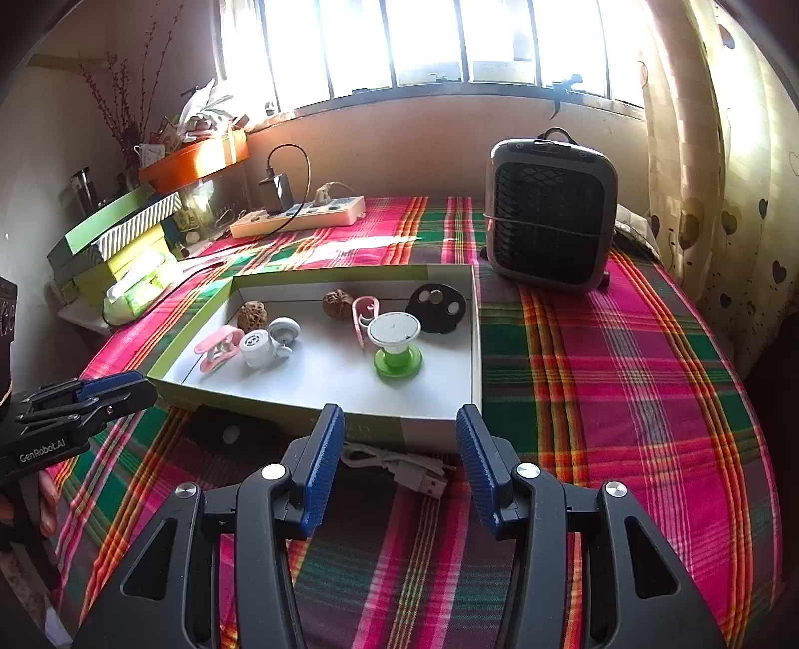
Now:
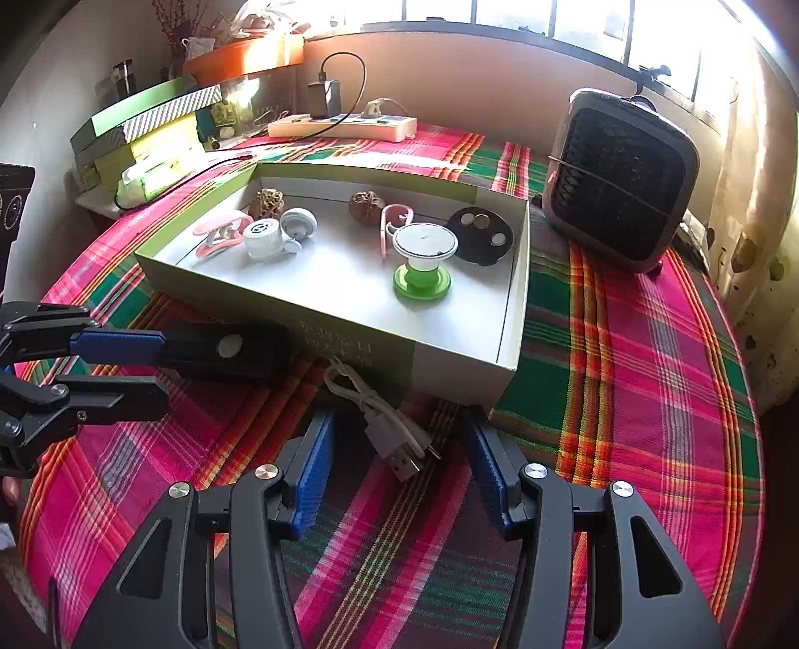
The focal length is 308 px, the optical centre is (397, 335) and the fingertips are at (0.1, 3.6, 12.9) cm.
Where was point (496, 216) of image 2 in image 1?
[448, 288]
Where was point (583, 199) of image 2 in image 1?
[520, 246]
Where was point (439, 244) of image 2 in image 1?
[405, 330]
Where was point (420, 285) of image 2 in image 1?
[397, 365]
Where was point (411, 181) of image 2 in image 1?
[371, 272]
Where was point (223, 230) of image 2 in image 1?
[220, 345]
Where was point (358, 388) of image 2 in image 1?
[373, 453]
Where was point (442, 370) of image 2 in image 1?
[427, 435]
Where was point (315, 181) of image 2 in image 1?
[288, 286]
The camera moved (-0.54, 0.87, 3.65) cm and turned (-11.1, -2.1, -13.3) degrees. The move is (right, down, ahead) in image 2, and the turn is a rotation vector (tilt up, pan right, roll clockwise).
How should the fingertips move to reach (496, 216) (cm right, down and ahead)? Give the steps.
In image 1: (448, 288)
Lens distortion: too large to triangulate
Estimated depth: about 18.3 cm
Right of the camera: about 6.5 cm
Down from the camera: about -7.7 cm
From the fingertips = (right, down, depth) - fingertips = (6.5, -7.7, 18.3) - (0.1, 3.6, 12.9) = (6.4, -11.3, 5.4) cm
Between the fingers? no
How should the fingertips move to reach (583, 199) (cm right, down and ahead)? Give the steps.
In image 1: (520, 246)
Lens distortion: too large to triangulate
Estimated depth: about 18.7 cm
Right of the camera: about 14.2 cm
Down from the camera: about -10.3 cm
From the fingertips = (right, down, depth) - fingertips = (14.2, -10.3, 18.7) - (0.1, 3.6, 12.9) = (14.1, -13.9, 5.8) cm
Between the fingers? no
